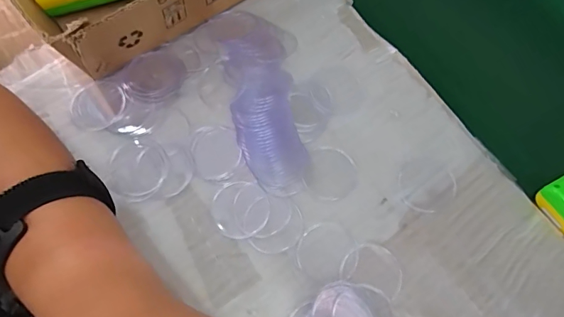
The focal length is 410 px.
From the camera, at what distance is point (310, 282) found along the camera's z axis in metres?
0.30

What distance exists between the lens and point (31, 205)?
0.21 metres

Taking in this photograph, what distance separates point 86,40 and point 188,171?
0.381 feet

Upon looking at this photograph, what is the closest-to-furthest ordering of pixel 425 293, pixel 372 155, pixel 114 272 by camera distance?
pixel 114 272
pixel 425 293
pixel 372 155

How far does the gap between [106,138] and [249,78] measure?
4.80 inches

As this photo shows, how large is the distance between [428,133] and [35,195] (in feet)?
0.91

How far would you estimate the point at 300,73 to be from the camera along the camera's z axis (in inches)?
13.38

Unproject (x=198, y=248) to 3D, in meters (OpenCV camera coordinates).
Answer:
(-0.062, 0.066, 0.303)

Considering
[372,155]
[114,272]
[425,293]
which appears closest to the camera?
[114,272]

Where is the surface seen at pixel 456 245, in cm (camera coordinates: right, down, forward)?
(12.9, 6.4, 30.4)

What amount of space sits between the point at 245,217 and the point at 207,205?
0.03m

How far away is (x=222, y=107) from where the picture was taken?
0.33 metres

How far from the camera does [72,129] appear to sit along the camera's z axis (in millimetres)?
325

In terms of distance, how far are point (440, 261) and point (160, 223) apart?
0.21 meters

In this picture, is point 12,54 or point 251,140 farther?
point 12,54

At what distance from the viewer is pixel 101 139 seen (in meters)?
0.32

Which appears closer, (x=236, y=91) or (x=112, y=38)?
(x=112, y=38)

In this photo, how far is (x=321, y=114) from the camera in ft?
1.10

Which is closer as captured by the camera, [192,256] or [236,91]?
[192,256]

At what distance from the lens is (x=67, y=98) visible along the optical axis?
0.34 m

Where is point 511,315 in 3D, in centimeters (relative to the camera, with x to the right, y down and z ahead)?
(16.2, 11.0, 29.0)

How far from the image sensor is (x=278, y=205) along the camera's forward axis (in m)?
0.31

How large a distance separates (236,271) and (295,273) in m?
0.04
